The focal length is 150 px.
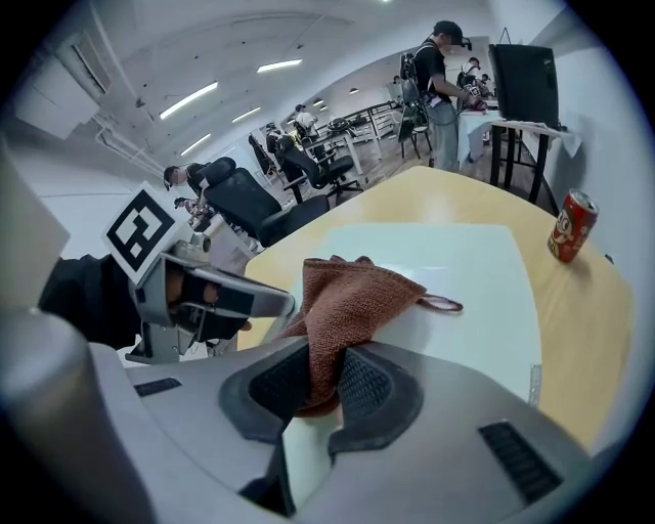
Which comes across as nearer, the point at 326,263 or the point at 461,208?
the point at 326,263

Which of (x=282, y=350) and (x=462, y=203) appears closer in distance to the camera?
(x=282, y=350)

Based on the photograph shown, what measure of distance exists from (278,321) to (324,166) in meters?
1.826

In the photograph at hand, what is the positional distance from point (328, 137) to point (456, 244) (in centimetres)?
288.4

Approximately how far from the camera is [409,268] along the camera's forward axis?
13.6cm

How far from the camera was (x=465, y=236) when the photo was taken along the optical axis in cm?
12.7

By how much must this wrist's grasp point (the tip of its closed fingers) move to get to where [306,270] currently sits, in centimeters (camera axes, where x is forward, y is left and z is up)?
(0.5, 0.7, 4.4)

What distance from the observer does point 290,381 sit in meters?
0.070

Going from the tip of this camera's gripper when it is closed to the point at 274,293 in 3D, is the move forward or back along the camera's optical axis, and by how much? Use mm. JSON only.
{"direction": "forward", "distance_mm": 36}

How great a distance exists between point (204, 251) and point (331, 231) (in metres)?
0.171

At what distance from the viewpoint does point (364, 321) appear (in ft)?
0.285

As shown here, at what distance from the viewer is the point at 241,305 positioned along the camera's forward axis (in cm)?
12.4

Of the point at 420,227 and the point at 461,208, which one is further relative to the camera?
the point at 461,208

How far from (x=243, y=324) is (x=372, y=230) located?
0.201 meters

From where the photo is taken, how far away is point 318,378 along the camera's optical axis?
0.081 metres

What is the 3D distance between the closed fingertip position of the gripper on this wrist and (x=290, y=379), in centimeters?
4.0

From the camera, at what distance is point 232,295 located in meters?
0.120

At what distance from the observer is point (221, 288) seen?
11.6cm

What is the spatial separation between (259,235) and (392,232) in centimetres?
106.1

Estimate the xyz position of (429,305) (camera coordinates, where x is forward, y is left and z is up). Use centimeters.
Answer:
(11.4, -8.8, -4.0)

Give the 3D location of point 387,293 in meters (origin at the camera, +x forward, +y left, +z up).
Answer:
(0.093, -0.039, -0.022)

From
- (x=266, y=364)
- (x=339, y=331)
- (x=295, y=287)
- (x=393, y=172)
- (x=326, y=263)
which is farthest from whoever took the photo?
(x=393, y=172)

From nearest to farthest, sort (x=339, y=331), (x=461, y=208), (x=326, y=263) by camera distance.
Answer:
(x=339, y=331) < (x=326, y=263) < (x=461, y=208)

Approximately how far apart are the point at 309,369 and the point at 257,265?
1.168ft

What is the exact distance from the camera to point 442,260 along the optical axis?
4.89 inches

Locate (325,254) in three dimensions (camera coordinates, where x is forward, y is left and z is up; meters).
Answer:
(0.205, -0.001, 0.005)

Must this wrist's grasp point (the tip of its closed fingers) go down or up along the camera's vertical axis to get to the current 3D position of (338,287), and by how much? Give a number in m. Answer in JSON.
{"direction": "up", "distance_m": 0.034}
